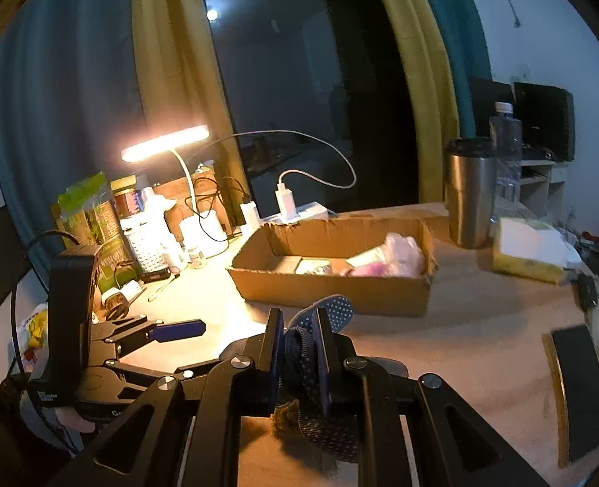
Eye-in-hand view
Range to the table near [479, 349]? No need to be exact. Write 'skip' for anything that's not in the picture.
around 0.19 metres
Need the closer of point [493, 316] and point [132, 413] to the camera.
point [132, 413]
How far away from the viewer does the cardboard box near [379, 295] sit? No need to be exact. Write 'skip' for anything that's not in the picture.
around 0.25 metres
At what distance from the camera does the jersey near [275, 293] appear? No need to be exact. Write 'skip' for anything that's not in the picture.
skip
